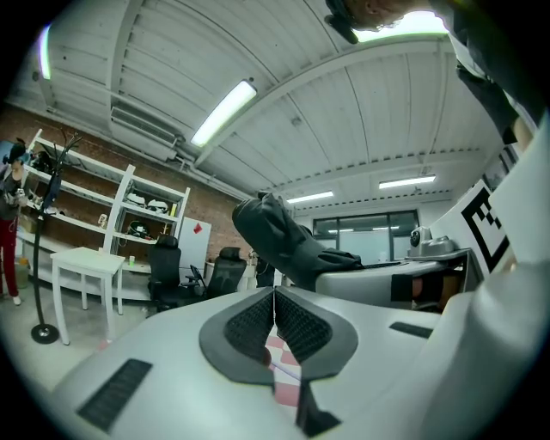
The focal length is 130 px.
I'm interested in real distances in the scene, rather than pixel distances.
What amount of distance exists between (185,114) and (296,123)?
1714mm

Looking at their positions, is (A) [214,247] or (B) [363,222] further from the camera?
(B) [363,222]

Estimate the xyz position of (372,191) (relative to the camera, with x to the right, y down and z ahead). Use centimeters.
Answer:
(268.6, -84.2, 305.5)

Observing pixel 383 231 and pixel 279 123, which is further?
pixel 383 231

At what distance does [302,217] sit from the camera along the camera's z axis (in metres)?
4.945

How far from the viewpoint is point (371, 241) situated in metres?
3.575

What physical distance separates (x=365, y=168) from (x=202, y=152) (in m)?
3.169

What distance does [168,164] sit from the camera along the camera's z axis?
2.060 metres

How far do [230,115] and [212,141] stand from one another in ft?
2.598

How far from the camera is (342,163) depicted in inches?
90.46

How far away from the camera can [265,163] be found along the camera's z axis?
2602 mm

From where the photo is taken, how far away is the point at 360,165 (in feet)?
7.263

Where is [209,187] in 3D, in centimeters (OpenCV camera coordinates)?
(-161.7, -82.8, 292.0)

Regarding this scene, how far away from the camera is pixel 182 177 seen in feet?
7.897

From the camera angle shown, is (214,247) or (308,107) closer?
(308,107)

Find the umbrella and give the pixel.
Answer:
(279, 241)

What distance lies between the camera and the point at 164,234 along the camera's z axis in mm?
1665

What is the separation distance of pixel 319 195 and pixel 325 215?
1759 millimetres
